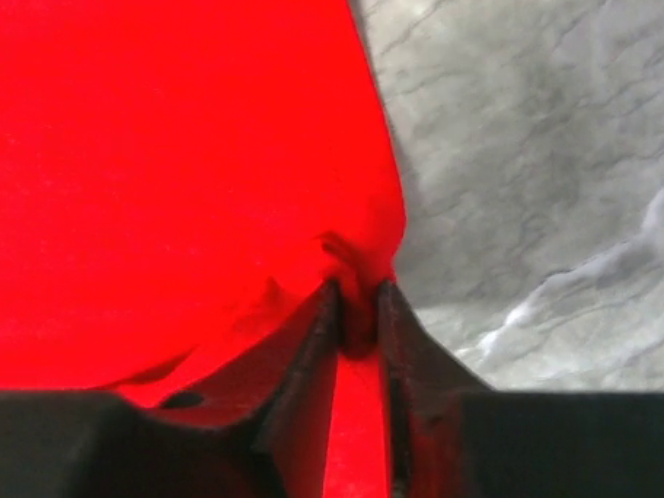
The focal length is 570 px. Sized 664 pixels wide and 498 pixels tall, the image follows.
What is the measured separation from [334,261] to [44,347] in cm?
9.1

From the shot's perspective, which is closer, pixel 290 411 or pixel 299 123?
pixel 290 411

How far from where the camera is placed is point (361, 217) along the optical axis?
0.138 m

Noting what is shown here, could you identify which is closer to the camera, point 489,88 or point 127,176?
point 489,88

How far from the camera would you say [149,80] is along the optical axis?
0.130 m

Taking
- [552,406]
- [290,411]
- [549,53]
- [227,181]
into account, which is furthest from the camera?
[227,181]

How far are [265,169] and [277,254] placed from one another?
0.023 m

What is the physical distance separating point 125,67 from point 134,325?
0.071 m

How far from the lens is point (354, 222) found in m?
0.139

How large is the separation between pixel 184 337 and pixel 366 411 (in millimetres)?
55

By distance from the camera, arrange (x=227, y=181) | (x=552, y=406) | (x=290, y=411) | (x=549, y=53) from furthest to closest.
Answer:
(x=227, y=181) > (x=549, y=53) > (x=290, y=411) > (x=552, y=406)

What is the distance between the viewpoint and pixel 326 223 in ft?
0.461

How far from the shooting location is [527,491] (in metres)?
0.030

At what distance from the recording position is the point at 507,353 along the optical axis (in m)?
0.154

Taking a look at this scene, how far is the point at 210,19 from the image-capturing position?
0.122m

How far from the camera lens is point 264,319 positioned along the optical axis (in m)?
0.157

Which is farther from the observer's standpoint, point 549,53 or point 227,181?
point 227,181

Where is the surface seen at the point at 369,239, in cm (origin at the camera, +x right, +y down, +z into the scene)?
(0.9, -0.2, 14.1)

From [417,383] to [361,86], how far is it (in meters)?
0.070

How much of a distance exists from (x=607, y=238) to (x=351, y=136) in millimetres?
67

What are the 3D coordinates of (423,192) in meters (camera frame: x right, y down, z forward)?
(0.022, -0.013, 0.136)

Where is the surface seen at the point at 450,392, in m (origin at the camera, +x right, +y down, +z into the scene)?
(0.016, 0.020, 0.078)

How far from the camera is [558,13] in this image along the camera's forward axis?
4.41 inches
